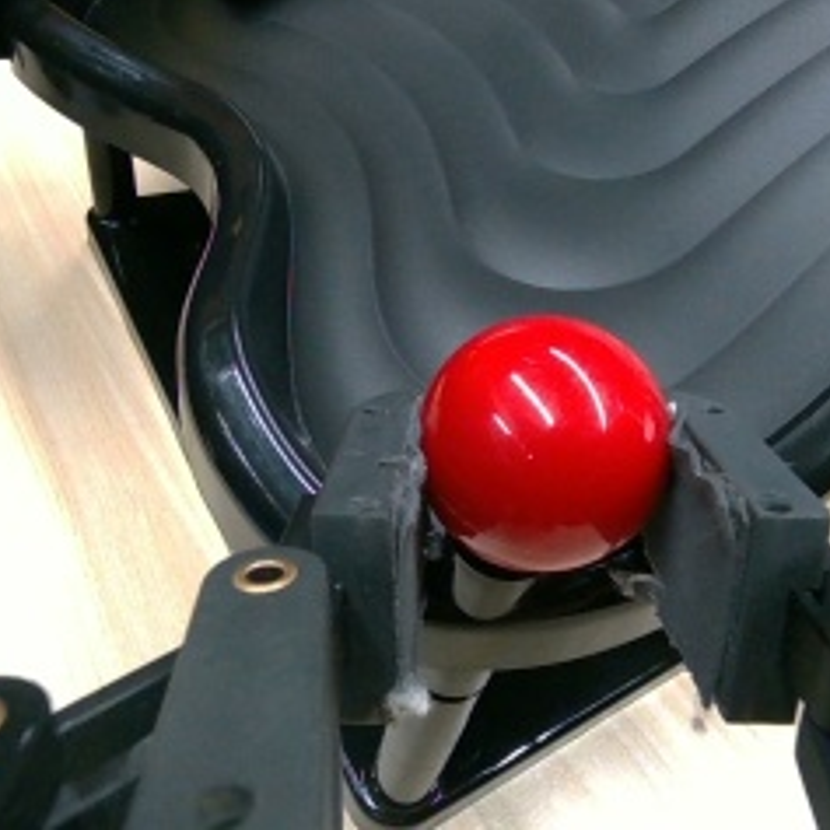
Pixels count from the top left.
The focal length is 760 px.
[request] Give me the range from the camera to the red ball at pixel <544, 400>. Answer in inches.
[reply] 3.3 inches
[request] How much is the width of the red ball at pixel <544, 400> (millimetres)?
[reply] 27 millimetres
